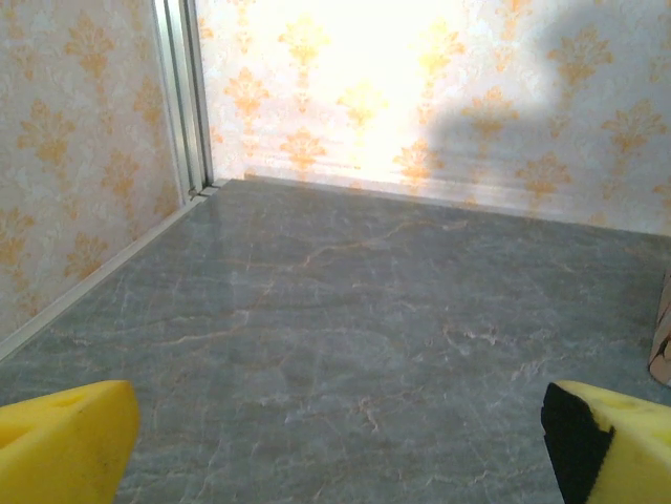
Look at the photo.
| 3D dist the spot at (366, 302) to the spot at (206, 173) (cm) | 34.0 |
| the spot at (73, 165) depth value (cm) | 37.6 |
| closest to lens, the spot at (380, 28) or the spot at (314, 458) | spot at (314, 458) |
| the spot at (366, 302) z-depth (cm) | 31.5 |
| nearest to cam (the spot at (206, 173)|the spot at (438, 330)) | spot at (438, 330) |
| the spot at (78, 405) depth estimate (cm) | 8.0 |
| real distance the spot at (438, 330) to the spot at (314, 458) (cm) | 13.0 |
